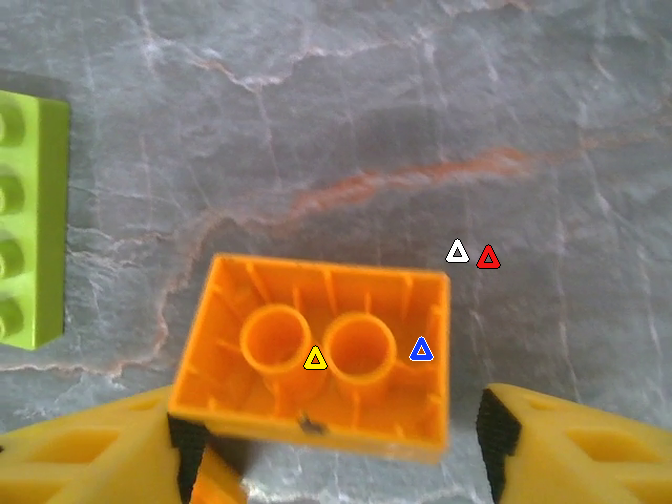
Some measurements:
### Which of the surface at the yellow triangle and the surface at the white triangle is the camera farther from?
the surface at the white triangle

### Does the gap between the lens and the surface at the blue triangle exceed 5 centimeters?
yes

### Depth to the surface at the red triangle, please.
approx. 9.3 centimeters

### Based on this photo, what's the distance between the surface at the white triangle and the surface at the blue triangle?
approx. 2.7 centimeters

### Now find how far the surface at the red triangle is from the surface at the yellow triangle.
approx. 4.8 centimeters

